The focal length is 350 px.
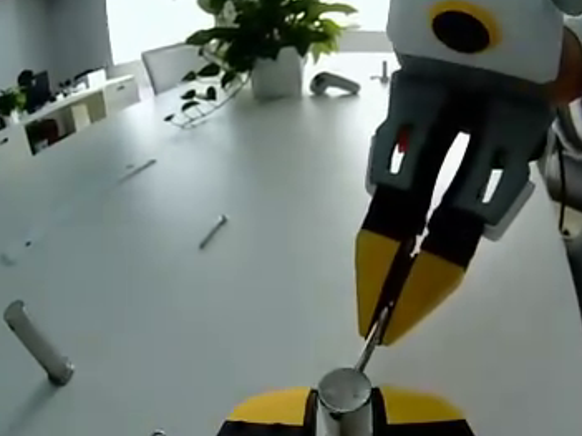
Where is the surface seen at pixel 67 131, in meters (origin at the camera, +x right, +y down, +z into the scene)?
(-2.501, -0.960, 3.232)

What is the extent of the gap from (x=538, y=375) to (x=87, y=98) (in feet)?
11.980

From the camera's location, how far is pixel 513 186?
0.127m

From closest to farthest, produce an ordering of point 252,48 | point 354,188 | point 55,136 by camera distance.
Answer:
point 354,188
point 252,48
point 55,136

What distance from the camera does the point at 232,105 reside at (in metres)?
0.839

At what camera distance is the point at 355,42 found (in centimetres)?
228.6

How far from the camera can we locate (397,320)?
13.9 cm

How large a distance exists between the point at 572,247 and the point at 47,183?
0.806 metres

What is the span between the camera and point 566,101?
14.8cm

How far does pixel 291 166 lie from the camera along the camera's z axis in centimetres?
45.3

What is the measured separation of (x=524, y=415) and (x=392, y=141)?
0.166 metres

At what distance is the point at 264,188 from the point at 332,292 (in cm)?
19.0

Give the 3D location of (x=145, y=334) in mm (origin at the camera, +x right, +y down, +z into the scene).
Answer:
(-109, 82, 232)

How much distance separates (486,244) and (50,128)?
13.298 feet

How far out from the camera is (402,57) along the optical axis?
14.1cm

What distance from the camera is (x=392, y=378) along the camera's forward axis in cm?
18.0

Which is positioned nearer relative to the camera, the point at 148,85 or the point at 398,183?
the point at 398,183

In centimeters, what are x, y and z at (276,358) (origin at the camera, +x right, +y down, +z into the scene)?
(-1.1, 8.6, 20.4)

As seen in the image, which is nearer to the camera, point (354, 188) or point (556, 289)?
point (556, 289)

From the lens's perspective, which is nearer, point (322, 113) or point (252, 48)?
point (322, 113)

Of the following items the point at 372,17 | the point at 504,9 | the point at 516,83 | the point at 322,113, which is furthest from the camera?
the point at 372,17

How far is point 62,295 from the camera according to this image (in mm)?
277

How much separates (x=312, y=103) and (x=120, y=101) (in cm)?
272.8
